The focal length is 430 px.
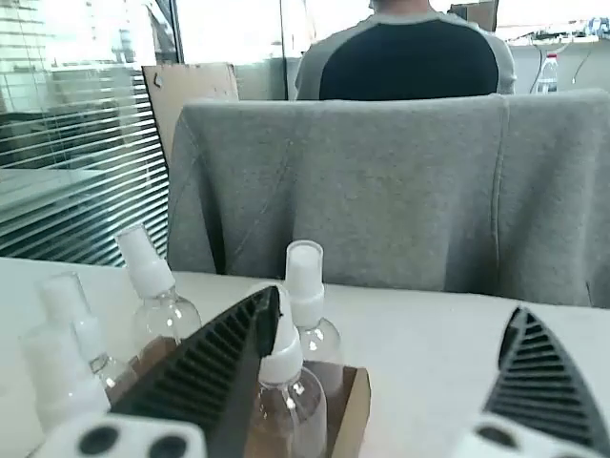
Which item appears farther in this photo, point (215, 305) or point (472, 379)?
point (215, 305)

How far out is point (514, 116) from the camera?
17.82 inches

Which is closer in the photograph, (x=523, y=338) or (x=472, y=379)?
(x=523, y=338)

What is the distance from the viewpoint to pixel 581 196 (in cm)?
47.1

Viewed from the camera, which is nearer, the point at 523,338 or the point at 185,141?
the point at 523,338

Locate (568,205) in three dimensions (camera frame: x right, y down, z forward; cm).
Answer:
(28.3, -2.6, 47.5)

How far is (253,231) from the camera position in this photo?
60.9 centimetres

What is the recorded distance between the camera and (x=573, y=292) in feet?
1.686

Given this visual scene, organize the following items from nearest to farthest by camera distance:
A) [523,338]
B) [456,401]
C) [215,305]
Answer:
[523,338] → [456,401] → [215,305]

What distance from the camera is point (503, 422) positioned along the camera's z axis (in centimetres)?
7.4

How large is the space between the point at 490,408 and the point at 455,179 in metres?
0.435

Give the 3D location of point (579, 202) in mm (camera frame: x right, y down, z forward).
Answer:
(294, -29, 474)

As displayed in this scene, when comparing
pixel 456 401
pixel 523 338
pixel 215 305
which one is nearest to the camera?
pixel 523 338

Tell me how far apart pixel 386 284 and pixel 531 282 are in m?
0.169

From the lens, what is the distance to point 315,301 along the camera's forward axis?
0.241 m

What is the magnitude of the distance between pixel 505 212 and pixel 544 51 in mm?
2210

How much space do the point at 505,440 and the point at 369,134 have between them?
17.14 inches

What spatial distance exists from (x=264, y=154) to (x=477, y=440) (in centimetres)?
48.3

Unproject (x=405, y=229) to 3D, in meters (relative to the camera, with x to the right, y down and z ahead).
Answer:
(0.113, 0.000, 0.515)

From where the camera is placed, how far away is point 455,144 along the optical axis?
1.536 ft

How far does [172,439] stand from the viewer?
0.075 meters

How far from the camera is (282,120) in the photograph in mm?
501

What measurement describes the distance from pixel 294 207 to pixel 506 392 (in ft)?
1.559
